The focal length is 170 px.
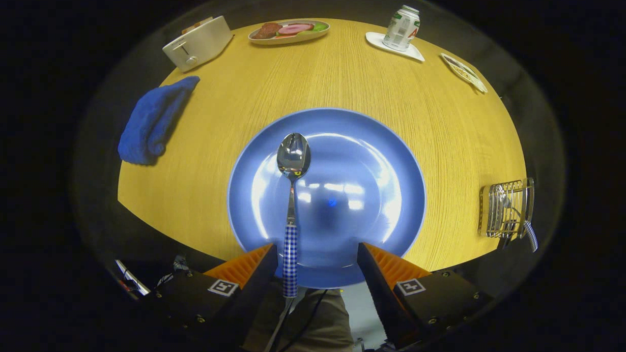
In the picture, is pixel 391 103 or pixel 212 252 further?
pixel 391 103

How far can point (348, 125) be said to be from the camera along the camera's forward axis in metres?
0.18

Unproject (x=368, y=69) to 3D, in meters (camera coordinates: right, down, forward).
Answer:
(0.091, -0.211, 0.218)

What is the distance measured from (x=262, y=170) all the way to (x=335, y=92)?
0.523 feet

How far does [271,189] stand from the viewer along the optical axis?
0.18m

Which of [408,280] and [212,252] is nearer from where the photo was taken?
[408,280]

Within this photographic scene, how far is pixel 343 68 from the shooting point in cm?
22.0

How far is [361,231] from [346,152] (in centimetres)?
10.2

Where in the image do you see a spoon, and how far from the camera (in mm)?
[293, 160], 169 mm

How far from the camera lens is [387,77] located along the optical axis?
0.700ft

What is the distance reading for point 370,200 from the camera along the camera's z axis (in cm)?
17.6

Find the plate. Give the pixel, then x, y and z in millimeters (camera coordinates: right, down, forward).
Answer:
(377, 145), at (74, -41, 180)

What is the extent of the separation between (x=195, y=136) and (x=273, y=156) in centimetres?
15.7

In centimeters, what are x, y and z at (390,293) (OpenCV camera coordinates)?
(4.3, 7.5, 6.3)

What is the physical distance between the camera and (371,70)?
8.55 inches

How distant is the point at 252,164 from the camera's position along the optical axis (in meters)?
0.17

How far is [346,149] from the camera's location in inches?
7.29

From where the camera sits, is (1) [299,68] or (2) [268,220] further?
(1) [299,68]

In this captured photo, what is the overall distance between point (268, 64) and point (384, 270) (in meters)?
0.36
